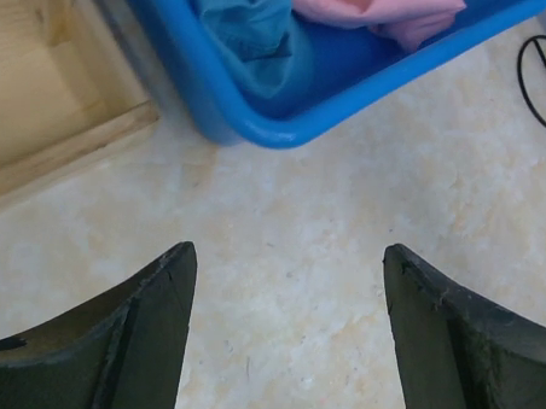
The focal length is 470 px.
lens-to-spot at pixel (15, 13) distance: 35.1 centimeters
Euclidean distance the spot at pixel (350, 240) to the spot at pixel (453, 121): 20.3 centimeters
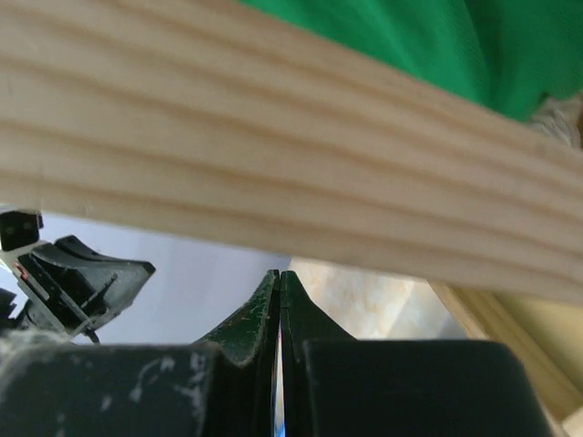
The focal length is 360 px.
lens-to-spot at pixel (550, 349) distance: 24.8 centimeters
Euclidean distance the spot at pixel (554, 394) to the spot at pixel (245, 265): 60.7 centimeters
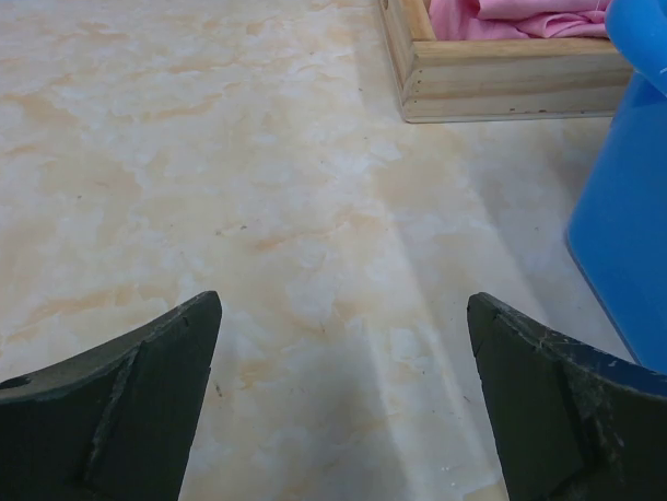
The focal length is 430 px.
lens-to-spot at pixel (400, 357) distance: 20.4 centimeters
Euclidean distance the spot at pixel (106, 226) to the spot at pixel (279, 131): 12.3 centimeters
